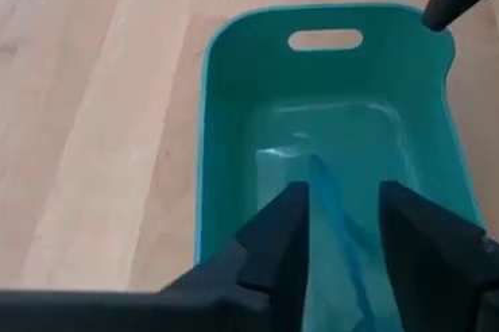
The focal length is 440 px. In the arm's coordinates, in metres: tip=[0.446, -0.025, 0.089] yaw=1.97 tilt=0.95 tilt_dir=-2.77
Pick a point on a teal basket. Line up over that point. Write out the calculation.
Teal basket: at (329, 116)
Going straight down, the gripper lands at: (321, 295)
Error right in the picture ≈ 0.006 m
Error up in the picture ≈ 0.088 m
Picture right, in the arm's axes = (cos(yaw), sin(yaw)) = (cos(1.97), sin(1.97)) = (-0.389, 0.921)
Picture up, in the arm's axes = (-sin(yaw), cos(yaw)) = (-0.921, -0.389)
Move = error right × picture right + error up × picture up = 0.006 × (-0.389, 0.921) + 0.088 × (-0.921, -0.389) = (-0.083, -0.029) m
Goal = tip + move = (0.446, -0.025) + (-0.083, -0.029) = (0.363, -0.054) m
Length of the move = √((-0.083)² + (-0.029)²) = 0.088 m
Lined up before the move (within 0.02 m)? 0.088 ≥ 0.02, so no
